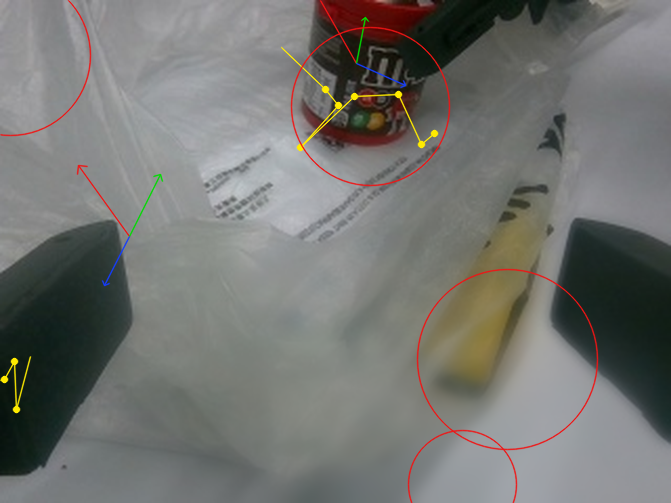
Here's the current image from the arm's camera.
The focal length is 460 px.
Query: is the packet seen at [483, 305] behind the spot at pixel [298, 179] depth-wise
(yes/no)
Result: no
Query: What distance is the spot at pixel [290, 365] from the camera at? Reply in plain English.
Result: The camera sees the spot at pixel [290, 365] at a depth of 10.1 centimeters.
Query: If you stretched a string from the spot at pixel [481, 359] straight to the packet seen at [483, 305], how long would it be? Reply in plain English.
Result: The straight-line distance between the spot at pixel [481, 359] and the packet seen at [483, 305] is 1.8 centimeters.
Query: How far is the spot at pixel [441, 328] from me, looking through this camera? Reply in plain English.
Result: The distance from the camera to the spot at pixel [441, 328] comes out to 14.0 centimeters.
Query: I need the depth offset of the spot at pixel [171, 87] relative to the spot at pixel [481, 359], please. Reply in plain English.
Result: Compared with the spot at pixel [481, 359], the spot at pixel [171, 87] is farther from the lens by 10.2 centimeters.
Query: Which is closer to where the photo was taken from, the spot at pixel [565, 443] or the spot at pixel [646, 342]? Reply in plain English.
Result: Of the spot at pixel [565, 443] and the spot at pixel [646, 342], nearest the camera position is the spot at pixel [646, 342].
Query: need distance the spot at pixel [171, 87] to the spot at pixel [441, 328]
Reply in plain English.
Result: distance from the spot at pixel [171, 87] to the spot at pixel [441, 328] is roughly 20.9 centimeters
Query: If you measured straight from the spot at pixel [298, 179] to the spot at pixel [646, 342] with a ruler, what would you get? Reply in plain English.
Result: The distance from the spot at pixel [298, 179] to the spot at pixel [646, 342] is 17.3 centimeters.
